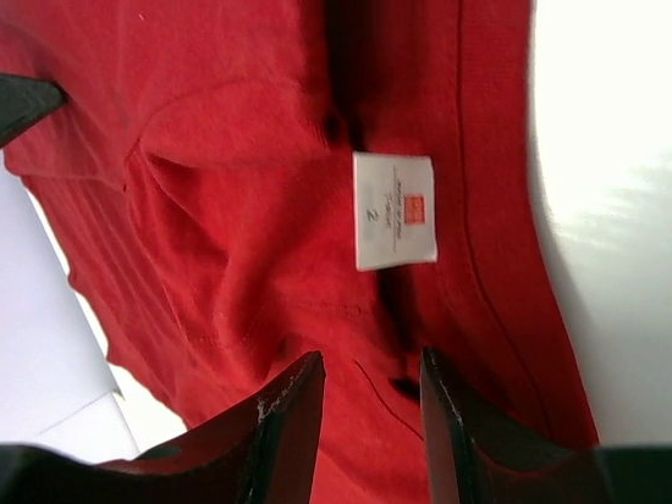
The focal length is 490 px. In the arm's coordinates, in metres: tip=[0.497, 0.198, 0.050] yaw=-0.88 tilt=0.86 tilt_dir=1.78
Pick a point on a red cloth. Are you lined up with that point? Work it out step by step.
Red cloth: pixel (219, 115)
Going straight down, the gripper lands at: (387, 349)
Error right in the picture ≈ -0.053 m
Error up in the picture ≈ 0.067 m
Picture right, in the arm's axes = (cos(yaw), sin(yaw)) = (cos(-0.88), sin(-0.88)) = (0.637, -0.771)
Picture up, in the arm's axes = (-sin(yaw), cos(yaw)) = (0.771, 0.637)
Move = error right · picture right + error up · picture up = -0.053 · (0.637, -0.771) + 0.067 · (0.771, 0.637) = (0.018, 0.084) m
New position = tip + move = (0.497, 0.198) + (0.018, 0.084) = (0.515, 0.282) m
Distance to move = √(0.018² + 0.084²) = 0.086 m
Lined up (within 0.02 m)? 0.086 ≥ 0.02, so no
